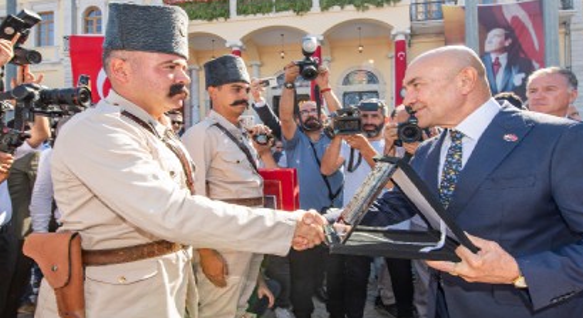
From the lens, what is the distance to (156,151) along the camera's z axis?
81.9 inches

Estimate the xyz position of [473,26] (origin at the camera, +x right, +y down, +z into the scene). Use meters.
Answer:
(3.91, -2.84, 9.28)

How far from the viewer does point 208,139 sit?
358cm

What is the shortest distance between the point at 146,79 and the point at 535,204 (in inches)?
73.5

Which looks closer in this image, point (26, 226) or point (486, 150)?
point (486, 150)

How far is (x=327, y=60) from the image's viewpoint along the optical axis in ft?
67.9

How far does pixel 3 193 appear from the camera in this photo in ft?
13.0

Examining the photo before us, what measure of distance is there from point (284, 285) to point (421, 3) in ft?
57.5

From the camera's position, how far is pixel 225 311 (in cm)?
328

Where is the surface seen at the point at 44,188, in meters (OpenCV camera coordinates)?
(-2.45, 0.30, 4.41)

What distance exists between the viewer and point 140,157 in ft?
6.17

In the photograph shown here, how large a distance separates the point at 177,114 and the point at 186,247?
9.81 ft

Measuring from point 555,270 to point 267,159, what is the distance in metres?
3.32

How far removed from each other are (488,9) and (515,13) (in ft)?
3.33

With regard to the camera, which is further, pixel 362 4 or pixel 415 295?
pixel 362 4

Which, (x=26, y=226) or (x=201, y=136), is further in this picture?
(x=26, y=226)

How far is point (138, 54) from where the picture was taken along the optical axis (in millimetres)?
2180

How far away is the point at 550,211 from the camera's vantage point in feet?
6.00

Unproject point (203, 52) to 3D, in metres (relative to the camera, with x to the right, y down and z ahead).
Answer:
(-4.64, -5.63, 23.06)

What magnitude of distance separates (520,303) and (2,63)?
353 centimetres

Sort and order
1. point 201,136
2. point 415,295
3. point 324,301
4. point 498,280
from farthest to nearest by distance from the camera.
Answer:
point 324,301
point 415,295
point 201,136
point 498,280

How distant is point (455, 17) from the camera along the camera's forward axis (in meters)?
17.9

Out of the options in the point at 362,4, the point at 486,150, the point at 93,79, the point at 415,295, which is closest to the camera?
the point at 486,150
